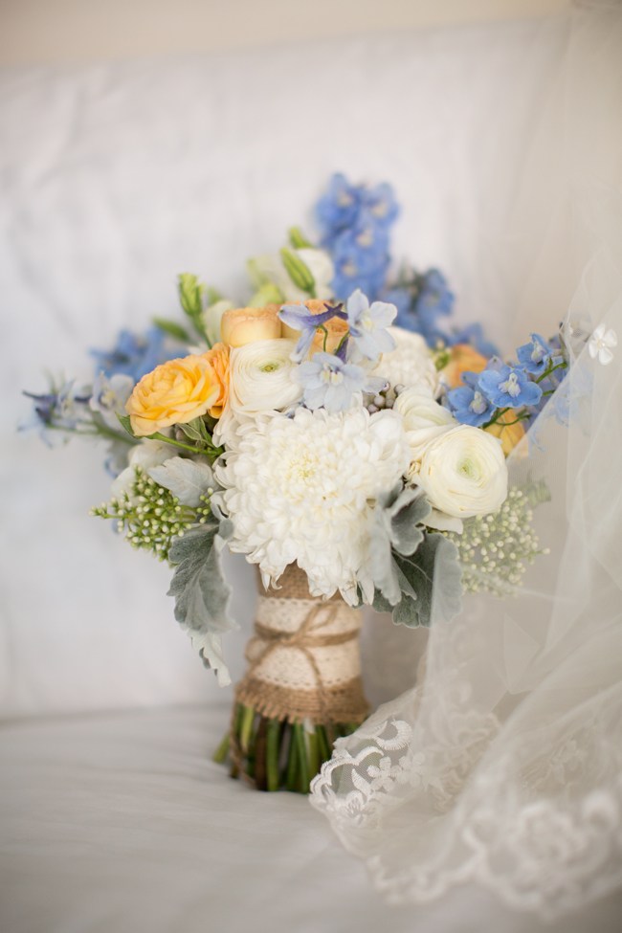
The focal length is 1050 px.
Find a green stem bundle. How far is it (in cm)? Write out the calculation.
Position in the image: (278, 749)
Edges: (215, 751), (357, 726)
Span in the image = √((357 − 215)² + (751 − 726)²) = 144 px
Actual span ≈ 9.1 cm
Distance from the camera = focal length × actual span / span in the image = 1050 × 9.1 / 144 = 66.4 cm
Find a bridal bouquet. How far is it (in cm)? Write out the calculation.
Position in the image: (320, 467)
Edges: (253, 783), (372, 189)
Span in the image = √((372 − 253)² + (783 − 189)²) = 606 px
Actual span ≈ 33.5 cm
Distance from the camera = focal length × actual span / span in the image = 1050 × 33.5 / 606 = 58.0 cm
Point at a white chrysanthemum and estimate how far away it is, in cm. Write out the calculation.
Position in the image: (311, 490)
Edges: (254, 563), (380, 411)
Span in the image = √((380 − 254)² + (563 − 411)²) = 197 px
Actual span ≈ 10.5 cm
Distance from the camera = focal length × actual span / span in the image = 1050 × 10.5 / 197 = 56.0 cm
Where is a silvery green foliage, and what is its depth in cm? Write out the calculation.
Position in the image: (203, 592)
Edges: (197, 527), (222, 686)
Span in the image = √((222 − 197)² + (686 − 527)²) = 161 px
Actual span ≈ 8.6 cm
Distance from the camera = focal length × actual span / span in the image = 1050 × 8.6 / 161 = 56.1 cm
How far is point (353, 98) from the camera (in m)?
0.769
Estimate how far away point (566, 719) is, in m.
0.550
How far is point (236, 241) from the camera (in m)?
0.779
